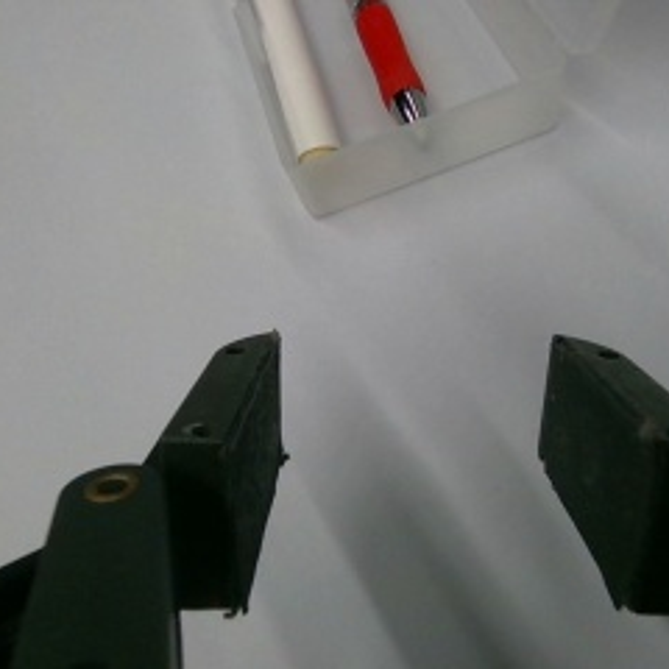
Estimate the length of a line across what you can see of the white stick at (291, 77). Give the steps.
True size: about 1.2 cm
Endpoints: (274, 82), (317, 70)
Apparent size = sqrt((317 - 274)^2 + (82 - 70)^2) = 45 px
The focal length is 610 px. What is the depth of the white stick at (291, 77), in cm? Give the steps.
Distance from the camera = focal length * true size / apparent size = 610 * 1.2 / 45 = 16.3 cm
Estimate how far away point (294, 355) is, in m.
0.143
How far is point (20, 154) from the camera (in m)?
0.203
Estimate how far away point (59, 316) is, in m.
0.166
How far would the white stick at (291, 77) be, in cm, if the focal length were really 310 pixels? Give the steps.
Distance from the camera = focal length * true size / apparent size = 310 * 1.2 / 45 = 8.3 cm
